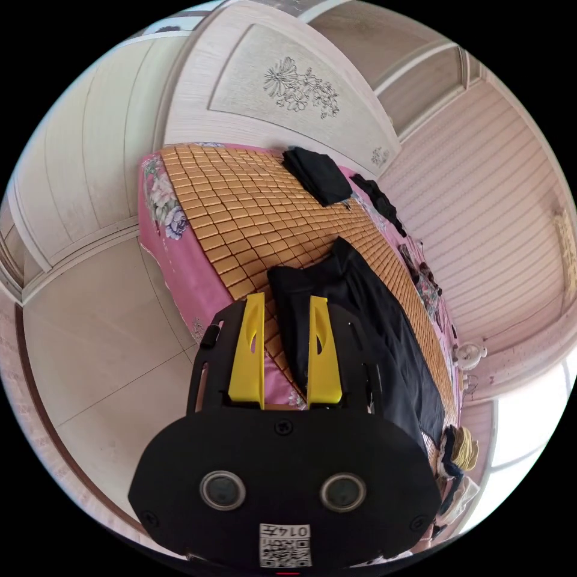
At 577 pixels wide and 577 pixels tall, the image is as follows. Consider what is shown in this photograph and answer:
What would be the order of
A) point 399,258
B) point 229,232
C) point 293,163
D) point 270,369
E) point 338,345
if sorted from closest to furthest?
point 338,345
point 270,369
point 229,232
point 293,163
point 399,258

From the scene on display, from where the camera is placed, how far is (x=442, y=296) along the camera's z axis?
137.4 centimetres

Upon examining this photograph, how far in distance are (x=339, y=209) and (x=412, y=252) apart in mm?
955

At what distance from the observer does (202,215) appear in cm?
25.9

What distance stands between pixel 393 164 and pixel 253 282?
203.3 cm

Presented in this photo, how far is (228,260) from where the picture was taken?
25.2 cm

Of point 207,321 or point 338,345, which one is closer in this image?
point 338,345

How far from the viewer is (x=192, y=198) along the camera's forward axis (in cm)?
25.6

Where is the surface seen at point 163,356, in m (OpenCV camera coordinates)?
(-0.493, 0.238, 0.514)

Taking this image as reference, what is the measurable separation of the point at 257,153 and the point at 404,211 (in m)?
1.709

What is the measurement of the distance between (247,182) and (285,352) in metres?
0.390

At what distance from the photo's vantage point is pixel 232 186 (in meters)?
0.325

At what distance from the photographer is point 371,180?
3.424ft

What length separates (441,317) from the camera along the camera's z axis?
0.982m

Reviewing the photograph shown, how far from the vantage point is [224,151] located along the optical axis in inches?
14.42

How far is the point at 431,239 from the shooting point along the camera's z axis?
1.368 meters

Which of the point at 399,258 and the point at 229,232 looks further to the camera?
the point at 399,258

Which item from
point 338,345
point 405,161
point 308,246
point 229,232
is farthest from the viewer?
point 405,161

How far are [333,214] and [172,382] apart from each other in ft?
2.784

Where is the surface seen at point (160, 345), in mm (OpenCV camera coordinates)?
(-508, 201, 521)

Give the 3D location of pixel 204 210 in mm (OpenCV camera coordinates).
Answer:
(-157, -151, 260)

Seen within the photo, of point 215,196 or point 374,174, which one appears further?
point 374,174

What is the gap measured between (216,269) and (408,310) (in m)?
0.673
